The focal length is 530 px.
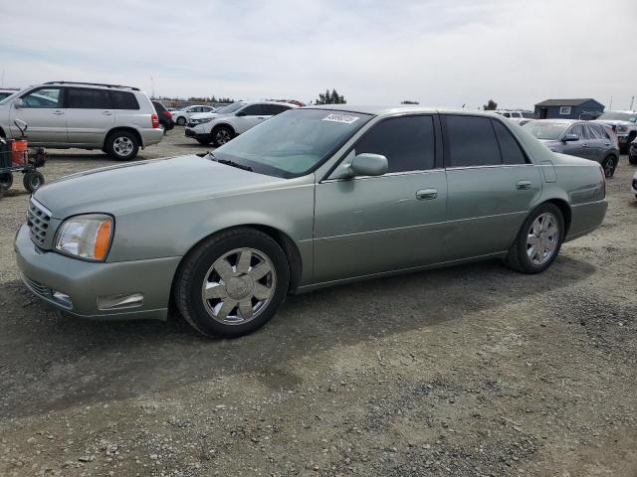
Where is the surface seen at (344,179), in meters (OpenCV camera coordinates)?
(0.19, -0.42, 3.78)

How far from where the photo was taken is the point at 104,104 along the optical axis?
1265 cm

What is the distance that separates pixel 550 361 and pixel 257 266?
2.00 metres

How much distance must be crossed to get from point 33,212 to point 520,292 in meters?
3.87

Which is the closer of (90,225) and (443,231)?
(90,225)

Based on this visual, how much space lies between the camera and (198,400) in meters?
2.81

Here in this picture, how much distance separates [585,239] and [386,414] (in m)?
5.07

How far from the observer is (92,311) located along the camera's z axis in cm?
307

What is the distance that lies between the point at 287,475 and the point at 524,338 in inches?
85.9

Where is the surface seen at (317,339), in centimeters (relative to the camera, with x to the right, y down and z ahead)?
(-1, 68, 359)

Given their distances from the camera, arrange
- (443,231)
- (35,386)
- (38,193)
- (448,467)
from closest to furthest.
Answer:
(448,467), (35,386), (38,193), (443,231)

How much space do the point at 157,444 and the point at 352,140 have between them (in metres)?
2.42

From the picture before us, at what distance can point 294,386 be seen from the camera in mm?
3012

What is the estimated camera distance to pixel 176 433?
8.32ft

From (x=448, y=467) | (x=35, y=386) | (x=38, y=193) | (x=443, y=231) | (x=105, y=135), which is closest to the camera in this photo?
(x=448, y=467)

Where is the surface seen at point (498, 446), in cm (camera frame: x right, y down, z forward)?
(87, 101, 258)

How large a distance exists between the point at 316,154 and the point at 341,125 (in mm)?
394

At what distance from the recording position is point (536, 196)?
16.0 ft

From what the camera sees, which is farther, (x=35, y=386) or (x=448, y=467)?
(x=35, y=386)

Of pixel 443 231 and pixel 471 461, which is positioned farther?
pixel 443 231

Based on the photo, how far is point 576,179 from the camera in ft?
17.2

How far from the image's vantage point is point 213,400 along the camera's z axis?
111 inches

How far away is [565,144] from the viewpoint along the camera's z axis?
11.4 m
